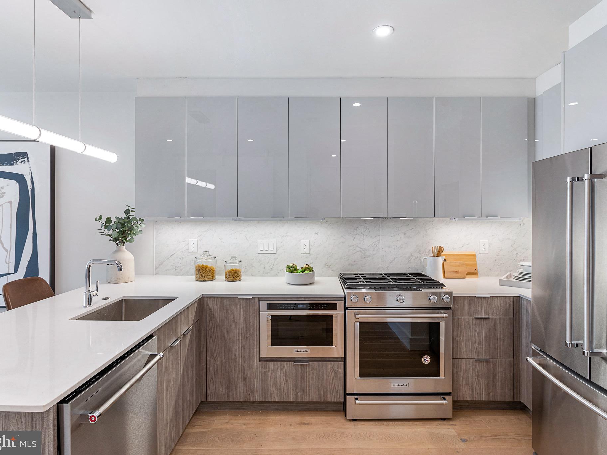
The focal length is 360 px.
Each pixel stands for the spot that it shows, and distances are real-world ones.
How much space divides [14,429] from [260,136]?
2206 millimetres

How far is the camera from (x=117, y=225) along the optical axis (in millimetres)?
2707

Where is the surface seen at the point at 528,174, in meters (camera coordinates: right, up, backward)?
(1.75, 0.41, -2.74)

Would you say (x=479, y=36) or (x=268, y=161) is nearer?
(x=479, y=36)

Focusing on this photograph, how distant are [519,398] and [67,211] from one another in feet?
12.4

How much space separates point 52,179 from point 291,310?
2.34 m

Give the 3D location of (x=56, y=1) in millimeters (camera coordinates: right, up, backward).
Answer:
(-1226, 1123, -1787)

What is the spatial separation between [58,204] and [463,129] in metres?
3.40

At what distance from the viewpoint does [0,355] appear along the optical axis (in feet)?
4.39

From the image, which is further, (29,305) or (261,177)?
(261,177)

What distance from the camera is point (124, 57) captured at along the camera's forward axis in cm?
248

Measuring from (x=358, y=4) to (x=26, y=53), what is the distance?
7.13 feet

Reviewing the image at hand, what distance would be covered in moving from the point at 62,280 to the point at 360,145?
9.07ft

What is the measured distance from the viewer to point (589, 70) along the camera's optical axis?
174 cm

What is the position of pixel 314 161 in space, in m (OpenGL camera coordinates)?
(0.09, 0.51, -2.76)

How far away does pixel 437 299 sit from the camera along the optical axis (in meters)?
2.36

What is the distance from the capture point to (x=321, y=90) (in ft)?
9.16

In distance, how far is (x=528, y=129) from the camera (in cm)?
273

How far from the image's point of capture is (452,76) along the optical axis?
2.76m

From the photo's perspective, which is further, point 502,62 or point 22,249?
point 22,249

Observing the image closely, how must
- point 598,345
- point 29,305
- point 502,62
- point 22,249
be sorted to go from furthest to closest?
point 22,249 → point 502,62 → point 29,305 → point 598,345

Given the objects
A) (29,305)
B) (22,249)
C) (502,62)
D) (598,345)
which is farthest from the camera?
(22,249)

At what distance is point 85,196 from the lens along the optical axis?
3086 mm
